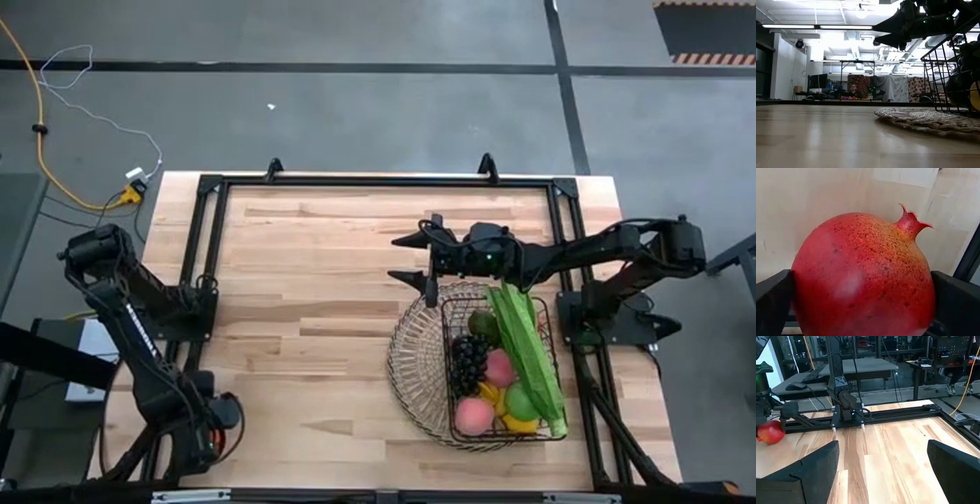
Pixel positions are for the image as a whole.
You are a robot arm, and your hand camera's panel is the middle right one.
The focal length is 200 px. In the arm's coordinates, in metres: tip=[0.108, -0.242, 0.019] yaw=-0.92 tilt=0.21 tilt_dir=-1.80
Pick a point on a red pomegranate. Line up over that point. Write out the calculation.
Red pomegranate: at (864, 286)
Spot straight below the gripper: (865, 280)
Gap right in the image ≈ -0.007 m
Gap up in the image ≈ 0.018 m (measured parallel to the ground, though from here the point appears below the landing spot)
Image right, in the arm's axes = (cos(yaw), sin(yaw)) = (cos(-0.92), sin(-0.92)) = (0.606, -0.796)
Image up, in the arm's axes = (-sin(yaw), cos(yaw)) = (0.796, 0.606)
Move = gap right × image right + gap up × image up = -0.007 × (0.606, -0.796) + 0.018 × (0.796, 0.606) = (0.010, 0.016) m
Goal = tip + move = (0.108, -0.242) + (0.010, 0.016) = (0.118, -0.226) m
Distance to move = √(0.010² + 0.016²) = 0.019 m
Already lined up (within 0.02 m)? 0.019 < 0.02, so yes
